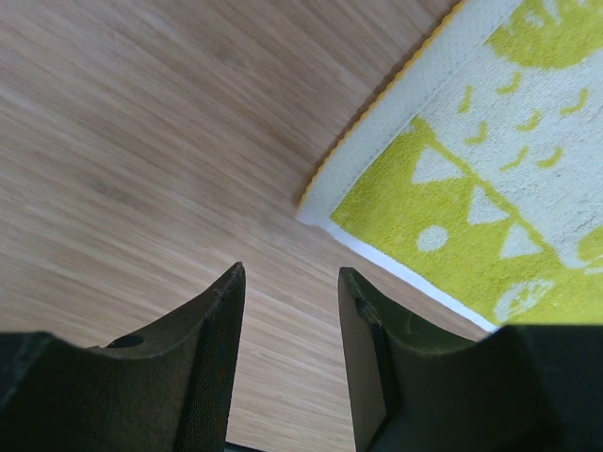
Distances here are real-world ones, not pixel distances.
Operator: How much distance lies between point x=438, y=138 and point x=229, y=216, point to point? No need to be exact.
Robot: 89 millimeters
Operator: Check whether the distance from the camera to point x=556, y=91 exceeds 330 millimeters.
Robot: nope
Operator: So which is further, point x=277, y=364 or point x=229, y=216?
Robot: point x=277, y=364
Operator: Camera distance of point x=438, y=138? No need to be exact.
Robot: 143 millimeters
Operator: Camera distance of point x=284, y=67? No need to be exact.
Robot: 123 millimeters
